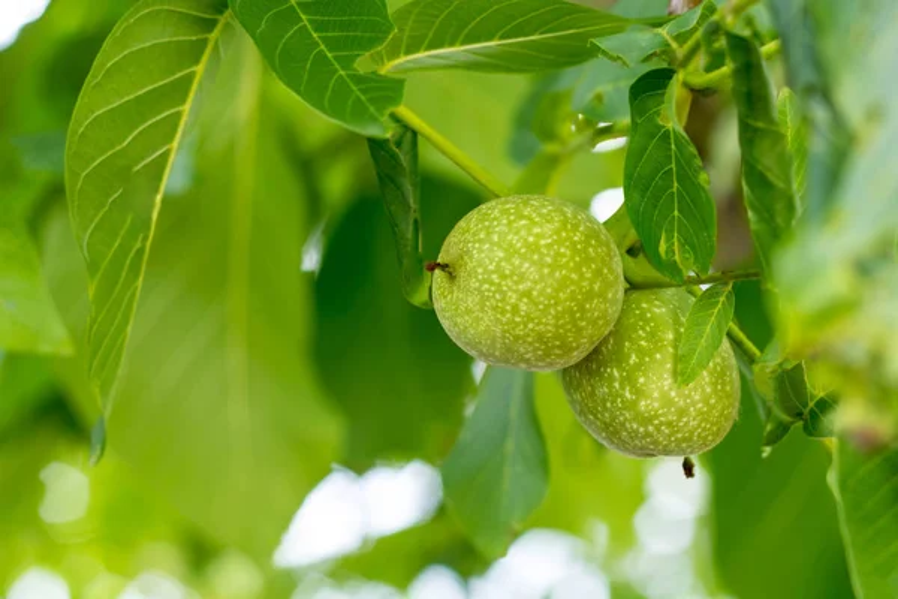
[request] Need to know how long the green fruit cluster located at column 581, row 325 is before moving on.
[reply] 3 inches.
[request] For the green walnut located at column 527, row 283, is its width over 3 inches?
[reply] No.
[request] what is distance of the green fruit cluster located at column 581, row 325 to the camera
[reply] 14 inches.
